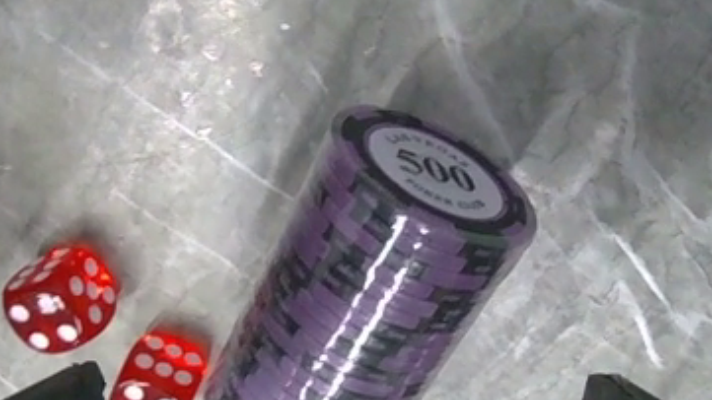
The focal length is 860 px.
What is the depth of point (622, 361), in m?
0.189
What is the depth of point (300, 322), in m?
0.149
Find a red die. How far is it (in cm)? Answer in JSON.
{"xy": [64, 288], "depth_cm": 18.1}
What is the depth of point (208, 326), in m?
0.200
